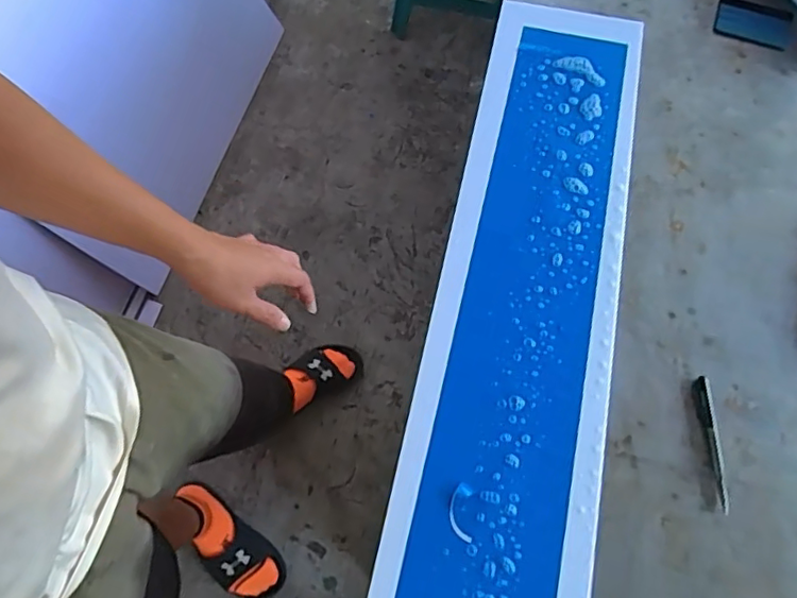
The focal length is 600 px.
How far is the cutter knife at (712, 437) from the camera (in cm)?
60.9
